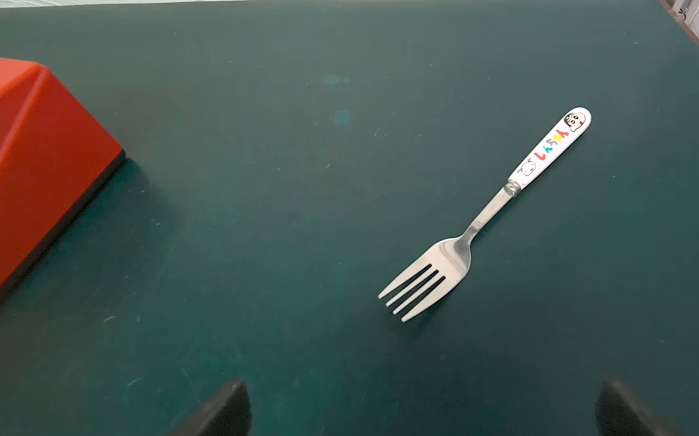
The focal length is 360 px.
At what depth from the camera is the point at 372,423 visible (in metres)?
0.156

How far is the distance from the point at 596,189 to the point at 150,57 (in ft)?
1.248

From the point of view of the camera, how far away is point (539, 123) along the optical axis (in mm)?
231

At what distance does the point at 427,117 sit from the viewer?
252 millimetres

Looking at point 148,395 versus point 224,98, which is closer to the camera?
point 148,395

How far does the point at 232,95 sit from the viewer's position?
0.985ft

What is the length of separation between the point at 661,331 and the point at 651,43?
262 mm

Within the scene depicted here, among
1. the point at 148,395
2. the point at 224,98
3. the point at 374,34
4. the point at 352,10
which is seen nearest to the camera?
the point at 148,395

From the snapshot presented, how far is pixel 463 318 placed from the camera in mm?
171

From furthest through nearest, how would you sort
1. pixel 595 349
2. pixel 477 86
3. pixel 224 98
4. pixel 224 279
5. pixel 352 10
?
pixel 352 10
pixel 224 98
pixel 477 86
pixel 224 279
pixel 595 349

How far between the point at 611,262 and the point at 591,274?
0.047 feet

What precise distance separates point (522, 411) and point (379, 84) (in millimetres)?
230

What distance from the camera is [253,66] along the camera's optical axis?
12.63 inches

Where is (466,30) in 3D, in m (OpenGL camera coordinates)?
(0.110, 0.166, -0.310)

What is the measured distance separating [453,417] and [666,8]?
41.5 centimetres

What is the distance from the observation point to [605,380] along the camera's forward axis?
144 millimetres

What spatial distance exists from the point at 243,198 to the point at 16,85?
0.116 metres

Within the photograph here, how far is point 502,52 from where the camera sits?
28.5 cm

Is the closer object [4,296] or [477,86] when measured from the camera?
[4,296]

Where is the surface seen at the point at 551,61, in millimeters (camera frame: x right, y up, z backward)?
(171, 125, -269)

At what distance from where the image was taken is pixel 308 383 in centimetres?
17.0

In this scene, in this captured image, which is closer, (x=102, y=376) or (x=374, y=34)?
(x=102, y=376)

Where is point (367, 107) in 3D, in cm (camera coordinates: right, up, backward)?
(1.6, 7.9, -26.8)
